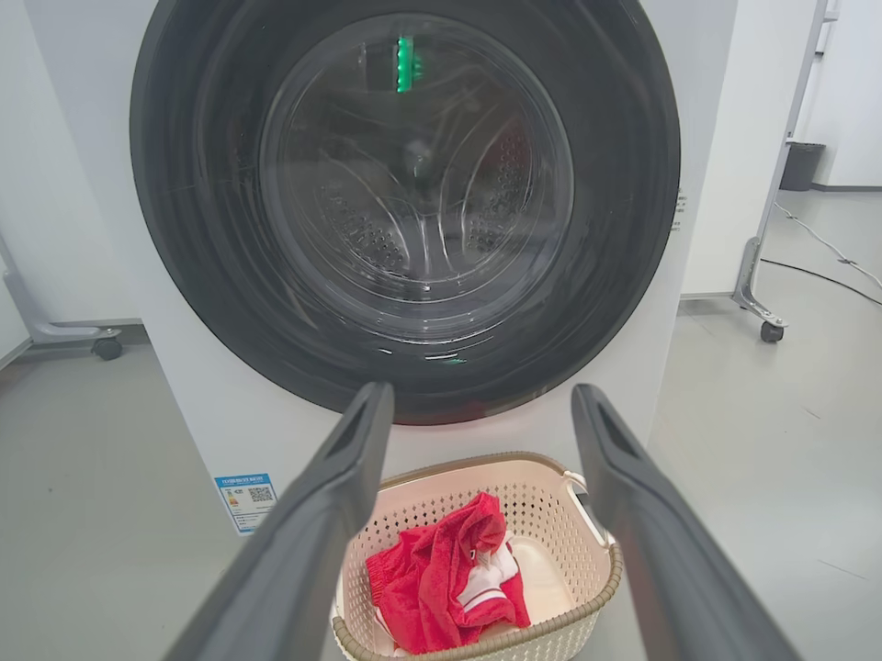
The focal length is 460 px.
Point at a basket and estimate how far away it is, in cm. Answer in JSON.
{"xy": [569, 556], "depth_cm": 55.5}
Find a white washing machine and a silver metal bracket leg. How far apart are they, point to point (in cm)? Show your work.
White washing machine: at (381, 166), depth ~ 46.2 cm
Silver metal bracket leg: at (773, 324), depth ~ 114.4 cm
Offset across the image ~ 84.7 cm
Depth offset = 114.4 - 46.2 = 68.2 cm
Distance = sqrt(offset across the image**2 + depth offset**2) = sqrt(84.7**2 + 68.2**2) = 108.7 cm
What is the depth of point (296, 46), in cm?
37.7
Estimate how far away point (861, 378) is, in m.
1.009
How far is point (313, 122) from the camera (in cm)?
42.2
